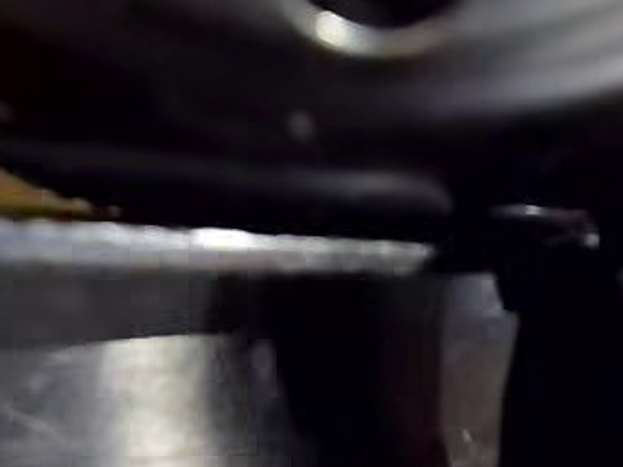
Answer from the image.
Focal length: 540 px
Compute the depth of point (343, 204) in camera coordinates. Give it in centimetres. Close to 6.6 cm.
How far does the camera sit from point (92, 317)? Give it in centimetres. Close to 7.5 cm.
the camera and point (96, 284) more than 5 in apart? No.
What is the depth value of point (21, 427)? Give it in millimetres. The camera is 73 mm from point (21, 427).
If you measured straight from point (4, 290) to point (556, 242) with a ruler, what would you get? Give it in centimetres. 6.4 cm
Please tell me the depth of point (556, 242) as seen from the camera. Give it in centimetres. Maybe 6.2 cm.
